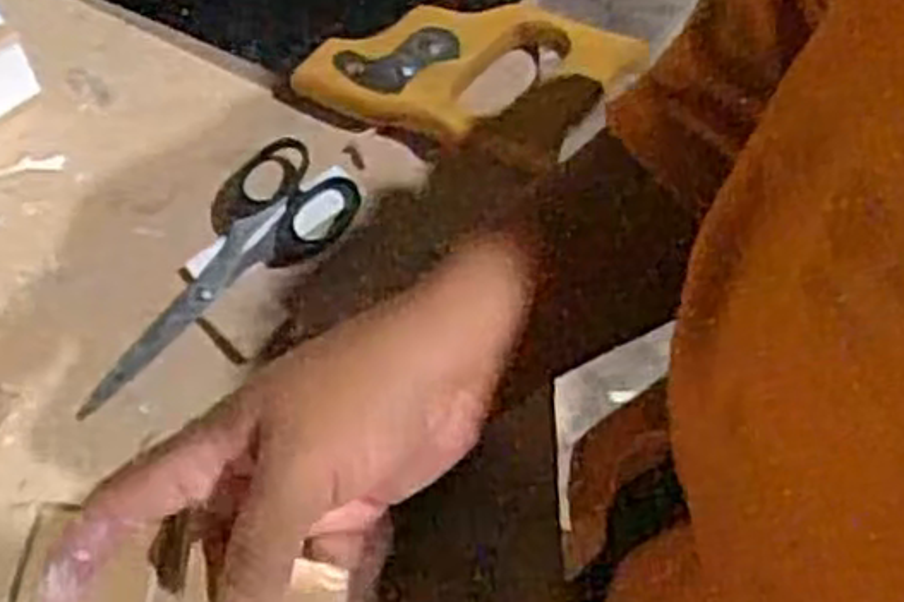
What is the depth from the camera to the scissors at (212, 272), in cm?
55.5
